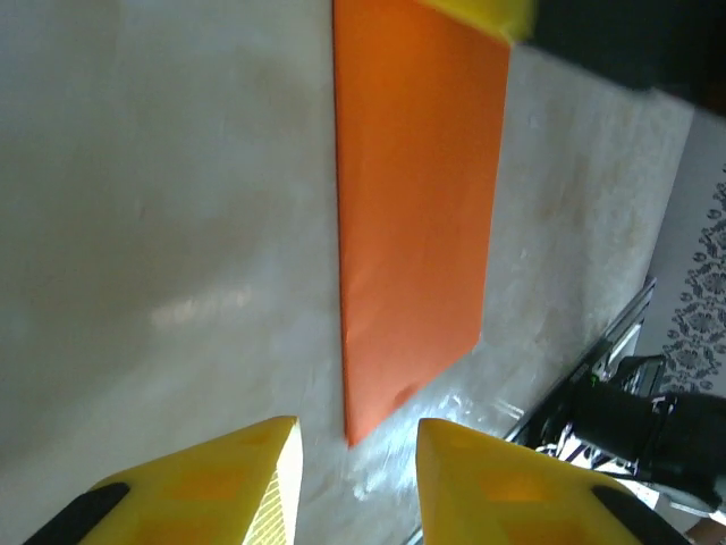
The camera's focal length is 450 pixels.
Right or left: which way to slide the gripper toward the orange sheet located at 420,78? right
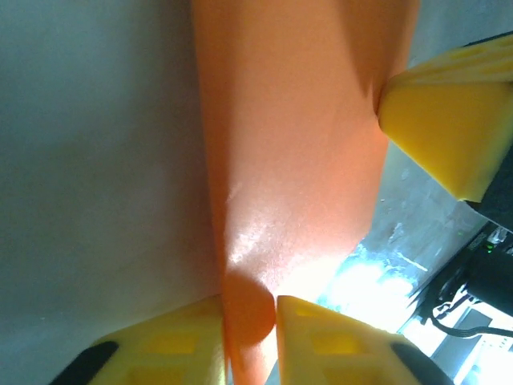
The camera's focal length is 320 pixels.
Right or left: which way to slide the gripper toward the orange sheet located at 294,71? right
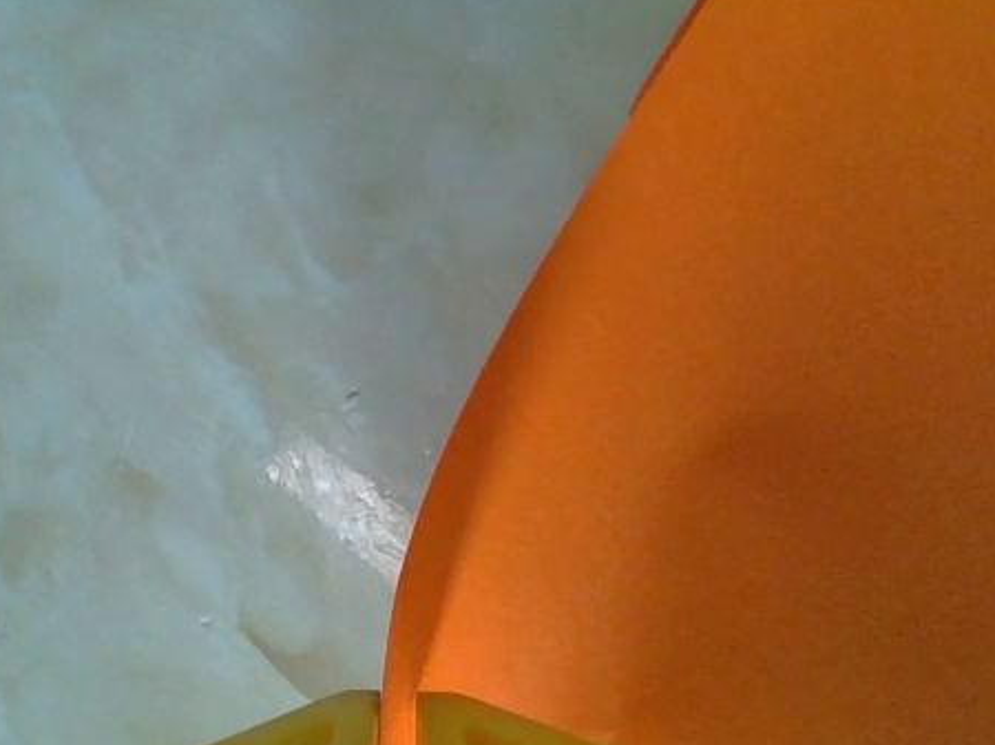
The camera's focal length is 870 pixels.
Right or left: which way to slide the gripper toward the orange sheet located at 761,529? right
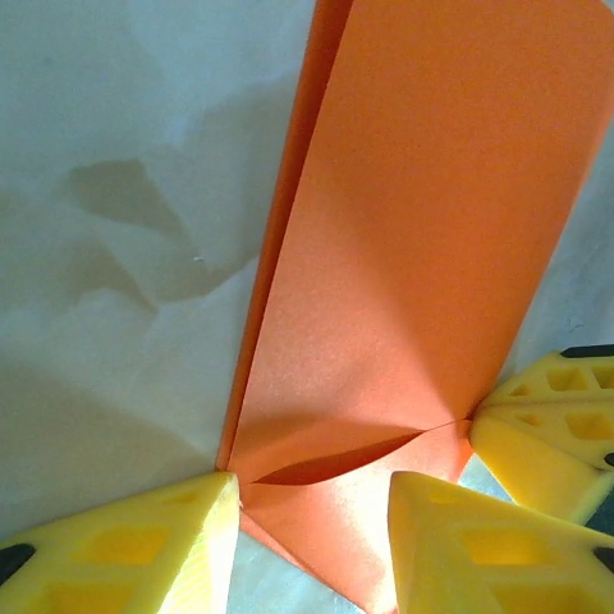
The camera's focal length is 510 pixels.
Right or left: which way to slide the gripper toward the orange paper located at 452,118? right
